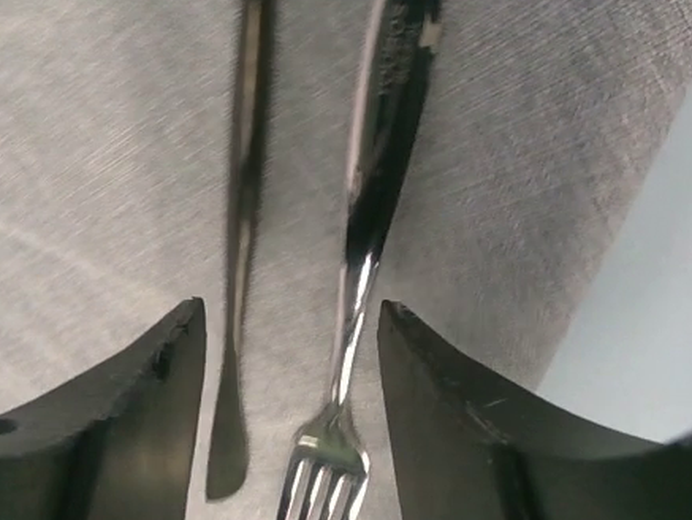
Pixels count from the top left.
- point (523, 216) distance to camera: 5 inches
- point (665, 387) distance to camera: 6 inches
- point (284, 15) distance to camera: 5 inches
